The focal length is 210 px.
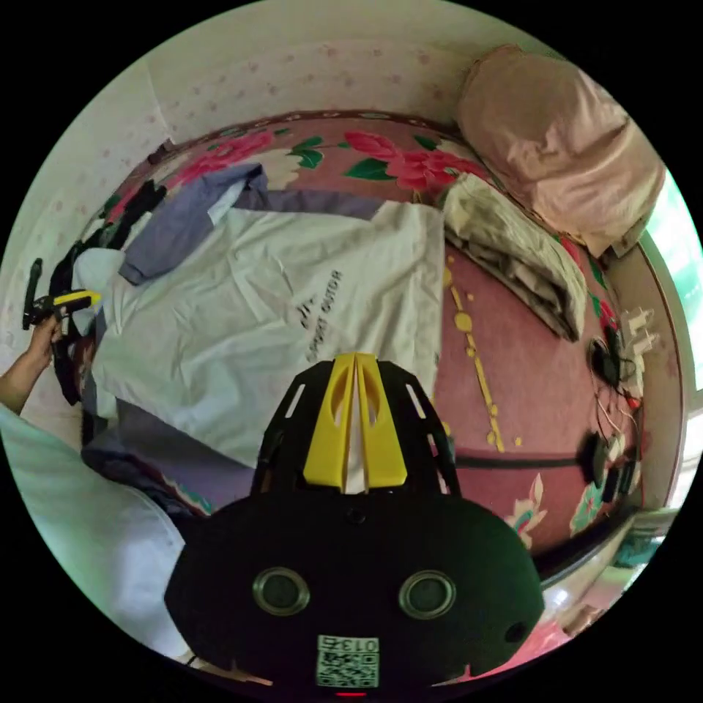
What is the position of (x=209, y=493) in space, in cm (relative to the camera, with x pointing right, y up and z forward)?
(-21.5, -20.0, 22.6)

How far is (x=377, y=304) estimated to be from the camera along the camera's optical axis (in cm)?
28.2

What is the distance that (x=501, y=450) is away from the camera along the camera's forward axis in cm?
24.4

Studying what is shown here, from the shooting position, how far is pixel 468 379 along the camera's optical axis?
0.271m

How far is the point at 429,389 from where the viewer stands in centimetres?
26.2

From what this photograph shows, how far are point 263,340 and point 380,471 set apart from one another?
0.841ft

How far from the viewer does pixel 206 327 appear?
27.2 centimetres

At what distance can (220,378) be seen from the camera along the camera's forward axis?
0.843 ft

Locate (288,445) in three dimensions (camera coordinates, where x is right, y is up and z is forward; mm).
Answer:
(-23, -31, 69)

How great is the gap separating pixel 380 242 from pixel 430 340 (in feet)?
0.583

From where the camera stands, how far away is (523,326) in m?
0.296

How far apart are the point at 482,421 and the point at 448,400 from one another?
0.213 feet

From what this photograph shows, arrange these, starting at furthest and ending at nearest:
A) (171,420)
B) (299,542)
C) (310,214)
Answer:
1. (310,214)
2. (171,420)
3. (299,542)

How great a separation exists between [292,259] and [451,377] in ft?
0.983

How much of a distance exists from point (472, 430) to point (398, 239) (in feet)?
1.026

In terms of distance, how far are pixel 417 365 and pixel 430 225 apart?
0.808 feet

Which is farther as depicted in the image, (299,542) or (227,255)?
(227,255)

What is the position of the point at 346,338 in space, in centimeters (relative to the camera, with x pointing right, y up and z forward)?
(-1.0, 2.7, 27.1)

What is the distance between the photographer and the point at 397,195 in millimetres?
387

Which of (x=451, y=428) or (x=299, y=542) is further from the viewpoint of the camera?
(x=451, y=428)

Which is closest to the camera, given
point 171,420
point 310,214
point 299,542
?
point 299,542

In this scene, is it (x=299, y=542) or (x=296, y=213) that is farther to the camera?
(x=296, y=213)

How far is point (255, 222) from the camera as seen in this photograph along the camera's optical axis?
33.0 centimetres
